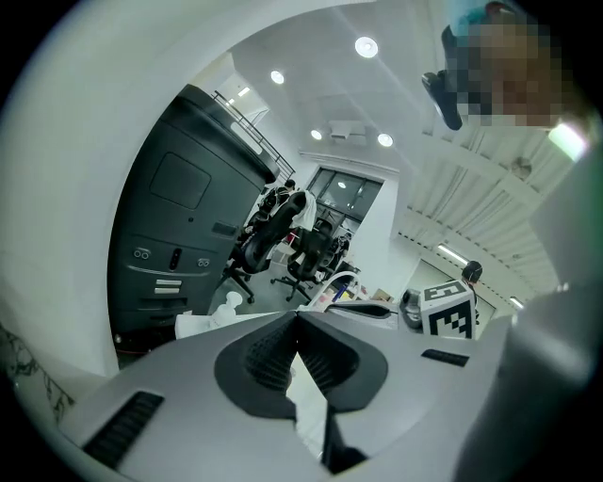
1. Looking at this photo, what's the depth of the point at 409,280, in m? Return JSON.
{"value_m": 3.675}
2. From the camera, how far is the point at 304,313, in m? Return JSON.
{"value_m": 0.098}
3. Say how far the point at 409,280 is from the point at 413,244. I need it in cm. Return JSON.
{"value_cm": 113.1}
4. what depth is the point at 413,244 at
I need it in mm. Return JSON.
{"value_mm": 3801}
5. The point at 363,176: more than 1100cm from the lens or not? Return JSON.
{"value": false}
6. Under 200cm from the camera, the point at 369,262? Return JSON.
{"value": false}
